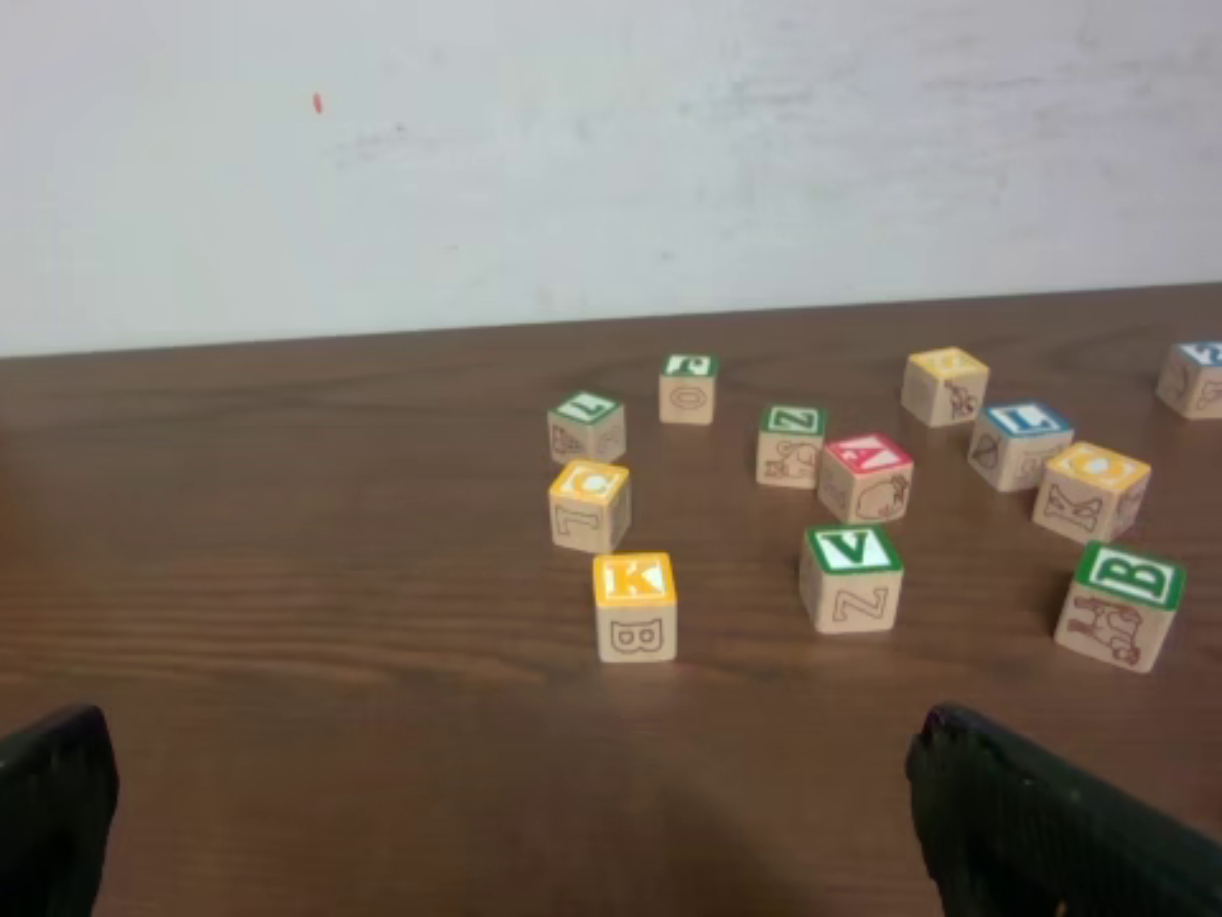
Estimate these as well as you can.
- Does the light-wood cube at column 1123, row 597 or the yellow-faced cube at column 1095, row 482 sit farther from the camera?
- The yellow-faced cube.
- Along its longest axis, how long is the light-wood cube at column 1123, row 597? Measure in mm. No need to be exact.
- 41 mm.
